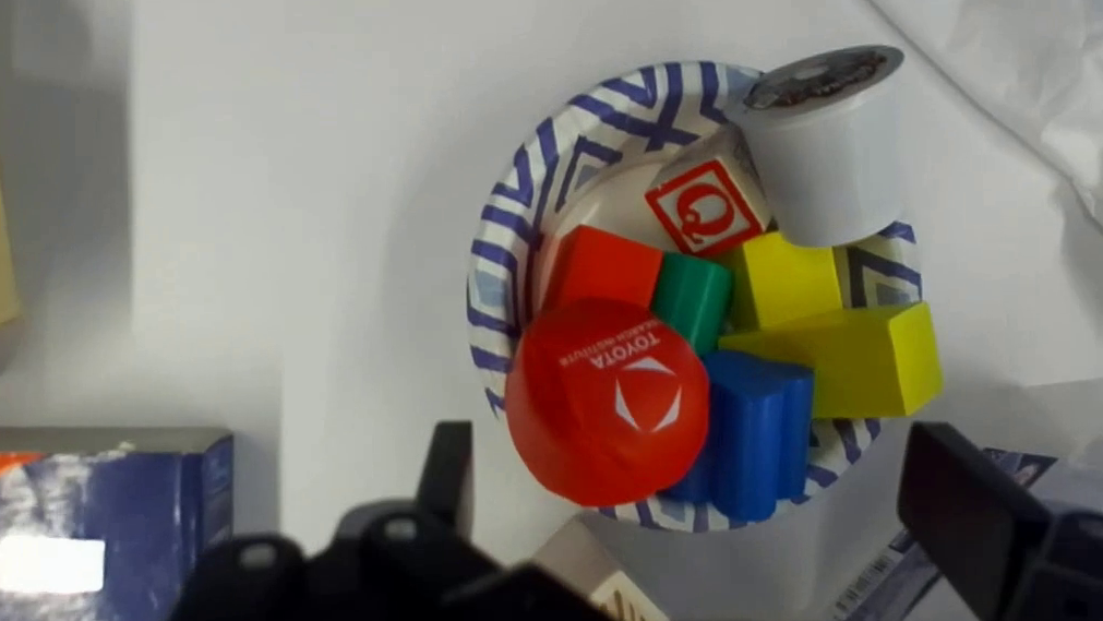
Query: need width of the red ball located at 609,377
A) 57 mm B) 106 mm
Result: A) 57 mm
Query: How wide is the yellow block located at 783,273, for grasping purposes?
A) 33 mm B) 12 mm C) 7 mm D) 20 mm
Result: A) 33 mm
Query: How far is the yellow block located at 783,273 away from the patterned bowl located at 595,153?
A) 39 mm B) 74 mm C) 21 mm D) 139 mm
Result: B) 74 mm
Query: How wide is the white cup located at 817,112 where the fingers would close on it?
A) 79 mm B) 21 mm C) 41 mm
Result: C) 41 mm
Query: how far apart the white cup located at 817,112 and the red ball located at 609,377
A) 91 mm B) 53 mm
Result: A) 91 mm
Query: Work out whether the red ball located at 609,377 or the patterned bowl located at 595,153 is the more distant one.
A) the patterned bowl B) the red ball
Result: A) the patterned bowl
